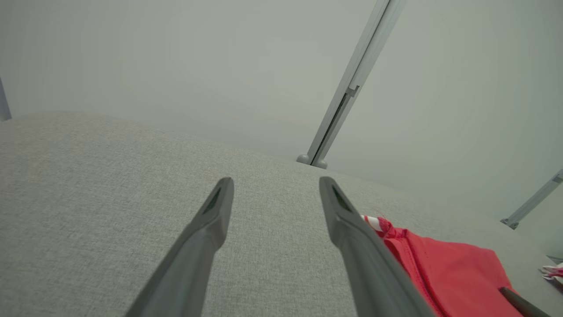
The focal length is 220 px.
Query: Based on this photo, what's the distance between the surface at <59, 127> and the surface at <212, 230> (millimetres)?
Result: 343 mm.
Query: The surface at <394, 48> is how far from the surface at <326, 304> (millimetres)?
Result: 660 mm.
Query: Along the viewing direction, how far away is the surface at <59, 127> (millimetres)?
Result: 272 mm.
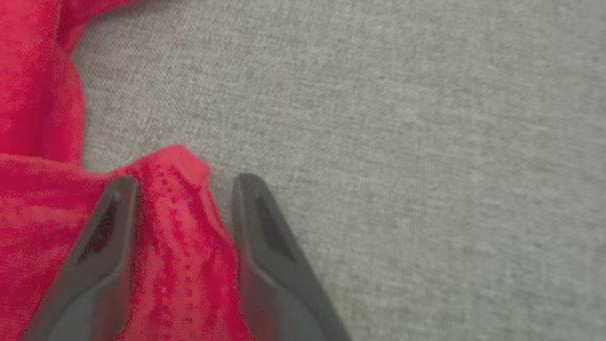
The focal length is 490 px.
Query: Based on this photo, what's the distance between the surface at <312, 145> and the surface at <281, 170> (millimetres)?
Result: 9 mm.
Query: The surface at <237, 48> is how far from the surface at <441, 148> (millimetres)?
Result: 50 mm.
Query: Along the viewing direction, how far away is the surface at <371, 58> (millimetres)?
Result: 121 mm.
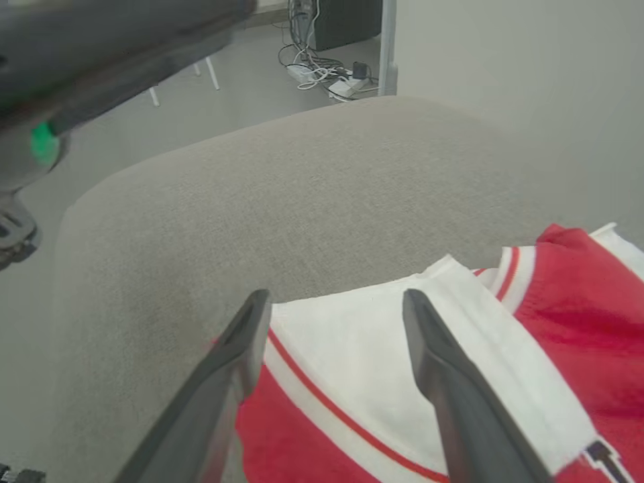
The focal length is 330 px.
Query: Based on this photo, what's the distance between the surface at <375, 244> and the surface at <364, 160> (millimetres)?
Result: 112 mm.
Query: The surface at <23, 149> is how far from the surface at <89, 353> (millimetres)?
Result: 162 mm.
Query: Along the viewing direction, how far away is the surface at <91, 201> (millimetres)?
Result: 319 mm.
